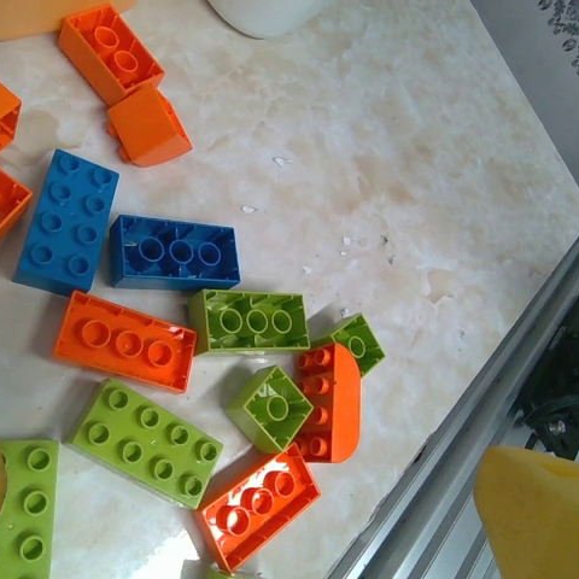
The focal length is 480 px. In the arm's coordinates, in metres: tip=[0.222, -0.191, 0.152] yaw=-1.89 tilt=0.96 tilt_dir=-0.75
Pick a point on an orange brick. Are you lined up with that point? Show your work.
Orange brick: at (259, 507)
Going straight down, the gripper lands at: (73, 474)
Offset right in the picture ≈ 0.092 m
Offset up in the picture ≈ -0.013 m
Picture right, in the arm's axes = (cos(yaw), sin(yaw)) = (cos(-1.89), sin(-1.89)) = (-0.314, -0.949)
Picture up, in the arm's axes = (-sin(yaw), cos(yaw)) = (0.949, -0.314)
Move = offset right · picture right + offset up · picture up = 0.092 · (-0.314, -0.949) + (-0.013) · (0.949, -0.314) = (-0.041, -0.083) m
New position = tip + move = (0.222, -0.191) + (-0.041, -0.083) = (0.181, -0.274) m
Length of the move = √((-0.041)² + (-0.083)²) = 0.093 m
Lined up (within 0.02 m)? 0.093 ≥ 0.02, so no
